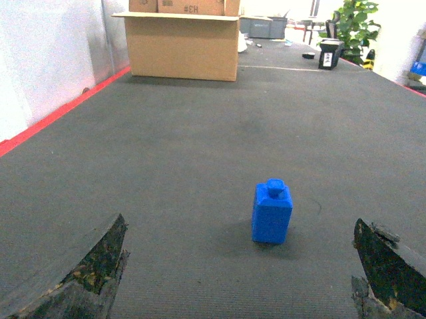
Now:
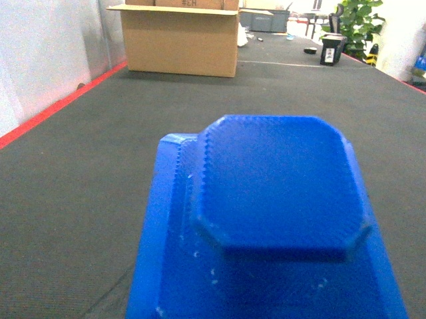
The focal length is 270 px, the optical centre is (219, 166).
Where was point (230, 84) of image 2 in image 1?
[232, 87]
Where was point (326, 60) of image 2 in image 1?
[324, 64]
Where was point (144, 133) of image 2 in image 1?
[150, 133]
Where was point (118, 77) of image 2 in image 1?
[121, 82]
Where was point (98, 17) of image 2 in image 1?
[103, 24]
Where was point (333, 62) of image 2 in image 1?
[331, 66]
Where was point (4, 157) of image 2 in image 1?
[15, 157]
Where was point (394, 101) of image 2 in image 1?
[392, 102]
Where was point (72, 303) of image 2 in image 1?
hidden
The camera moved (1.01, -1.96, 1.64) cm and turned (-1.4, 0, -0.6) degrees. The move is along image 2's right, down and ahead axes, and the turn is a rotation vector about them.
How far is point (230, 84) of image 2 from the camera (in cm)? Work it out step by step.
Match in image 1: (232, 87)
Lens distortion: small
Without the rotation = (232, 87) rotated by (1.4, 0, 0.6) degrees = (233, 80)
Disparity in y = 80 - 84 = -4 px, too small to triangulate
Depth ≈ 106.0 cm
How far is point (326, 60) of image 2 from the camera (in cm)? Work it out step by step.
Match in image 1: (324, 64)
Lens distortion: small
Without the rotation = (324, 64) rotated by (1.4, 0, 0.6) degrees = (326, 58)
Disparity in y = 58 - 60 = -2 px, too small to triangulate
Depth ≈ 147.2 cm
